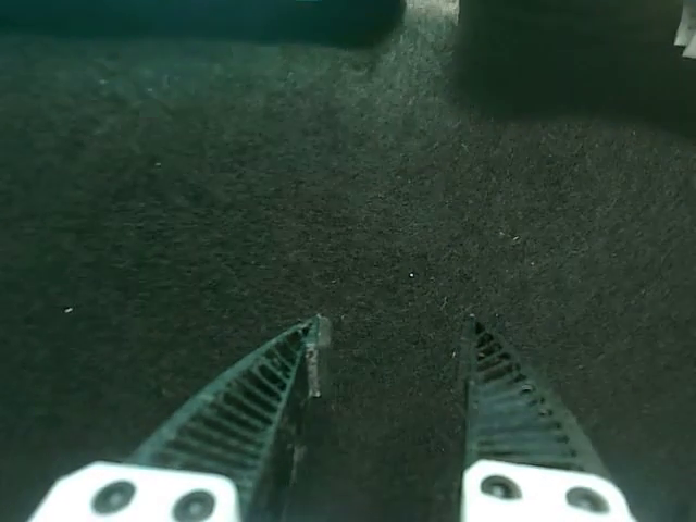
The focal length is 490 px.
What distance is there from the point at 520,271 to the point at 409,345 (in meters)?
0.050

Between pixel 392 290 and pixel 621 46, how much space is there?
4.90 inches

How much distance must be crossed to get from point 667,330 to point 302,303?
0.141 meters

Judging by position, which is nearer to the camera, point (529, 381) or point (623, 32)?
point (529, 381)

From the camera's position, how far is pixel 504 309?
0.184 m

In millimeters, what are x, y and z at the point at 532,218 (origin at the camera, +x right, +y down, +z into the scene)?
(70, -13, 182)

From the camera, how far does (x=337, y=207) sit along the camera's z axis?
17.5 centimetres

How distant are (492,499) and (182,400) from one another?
0.416ft

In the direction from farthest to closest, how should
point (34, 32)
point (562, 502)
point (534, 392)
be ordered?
1. point (34, 32)
2. point (534, 392)
3. point (562, 502)

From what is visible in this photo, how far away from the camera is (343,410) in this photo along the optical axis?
17.8cm

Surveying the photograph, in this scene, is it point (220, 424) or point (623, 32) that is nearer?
point (220, 424)

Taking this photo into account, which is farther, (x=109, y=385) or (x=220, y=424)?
(x=109, y=385)

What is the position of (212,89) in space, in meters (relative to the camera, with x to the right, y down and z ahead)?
(-0.044, -0.056, 0.169)

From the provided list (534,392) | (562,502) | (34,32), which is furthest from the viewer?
(34,32)

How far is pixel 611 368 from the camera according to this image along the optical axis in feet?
0.625

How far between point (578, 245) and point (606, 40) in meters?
0.076

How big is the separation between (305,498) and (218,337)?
0.066 meters

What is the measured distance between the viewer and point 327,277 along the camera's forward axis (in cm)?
17.6

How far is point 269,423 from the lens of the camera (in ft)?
0.313

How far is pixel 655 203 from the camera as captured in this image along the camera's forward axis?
0.187m

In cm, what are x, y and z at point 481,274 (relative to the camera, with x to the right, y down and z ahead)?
(5.1, 0.8, 18.2)

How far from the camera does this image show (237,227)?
0.561ft

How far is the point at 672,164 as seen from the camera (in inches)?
7.37
